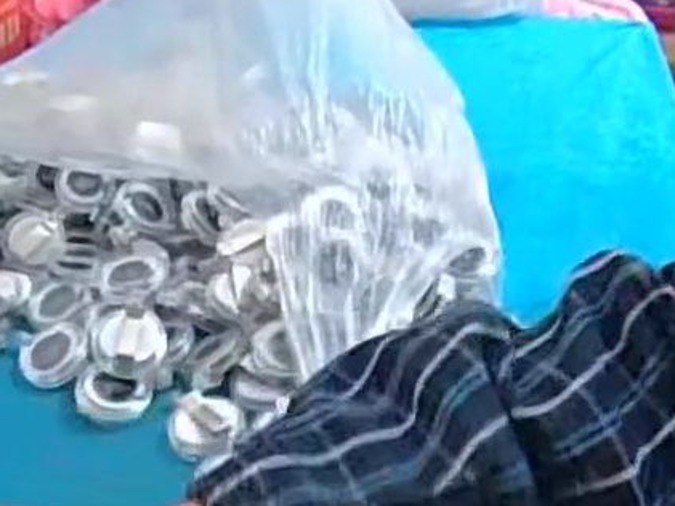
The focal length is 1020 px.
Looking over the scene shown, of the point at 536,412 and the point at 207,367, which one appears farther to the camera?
the point at 207,367

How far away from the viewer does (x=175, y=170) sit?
0.491 m

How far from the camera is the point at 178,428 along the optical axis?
0.421m

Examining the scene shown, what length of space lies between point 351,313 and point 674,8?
100.4 centimetres

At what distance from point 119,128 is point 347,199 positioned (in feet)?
0.471

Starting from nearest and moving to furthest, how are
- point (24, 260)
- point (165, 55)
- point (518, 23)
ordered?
1. point (24, 260)
2. point (165, 55)
3. point (518, 23)

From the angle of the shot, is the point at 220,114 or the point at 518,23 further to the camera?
the point at 518,23

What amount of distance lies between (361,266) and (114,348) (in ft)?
0.366

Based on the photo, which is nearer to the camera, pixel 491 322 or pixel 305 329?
pixel 491 322

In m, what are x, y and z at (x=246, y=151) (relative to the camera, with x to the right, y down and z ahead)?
(-0.045, -0.050, 0.494)

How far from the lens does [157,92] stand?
579 millimetres

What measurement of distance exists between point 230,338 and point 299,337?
0.119 feet

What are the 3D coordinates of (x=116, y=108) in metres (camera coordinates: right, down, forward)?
(-0.125, -0.082, 0.567)

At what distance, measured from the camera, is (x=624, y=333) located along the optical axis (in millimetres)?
323

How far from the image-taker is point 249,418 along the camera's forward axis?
430 millimetres

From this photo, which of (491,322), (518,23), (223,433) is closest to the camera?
(491,322)

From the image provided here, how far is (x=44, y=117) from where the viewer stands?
564 millimetres

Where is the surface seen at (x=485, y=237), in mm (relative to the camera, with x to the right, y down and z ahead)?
(69, -7, 481)

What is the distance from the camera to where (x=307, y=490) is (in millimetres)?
286

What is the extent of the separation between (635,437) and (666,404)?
0.014 metres

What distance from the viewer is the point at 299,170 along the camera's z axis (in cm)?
48.2

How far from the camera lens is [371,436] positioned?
30.4 centimetres

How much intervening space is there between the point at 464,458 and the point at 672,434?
0.070 m
